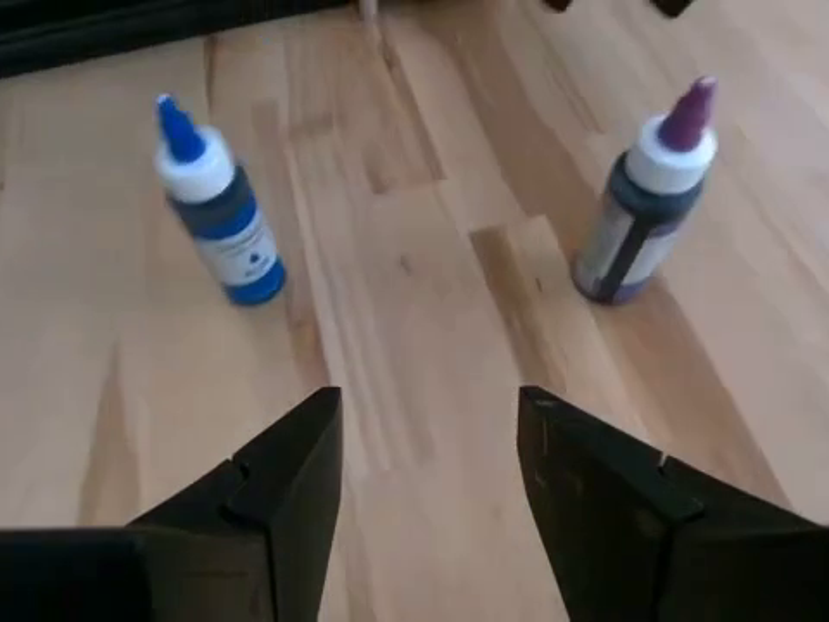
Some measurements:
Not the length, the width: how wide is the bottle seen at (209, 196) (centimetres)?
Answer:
Around 3.1 cm
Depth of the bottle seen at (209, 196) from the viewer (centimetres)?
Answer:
Around 22.1 cm
